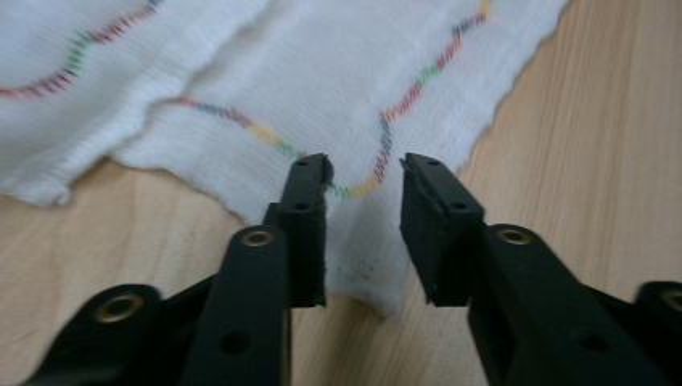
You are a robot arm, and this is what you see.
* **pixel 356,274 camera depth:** 12.0 cm
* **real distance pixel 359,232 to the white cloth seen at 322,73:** 7.3 cm
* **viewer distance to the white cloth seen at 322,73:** 15.2 cm
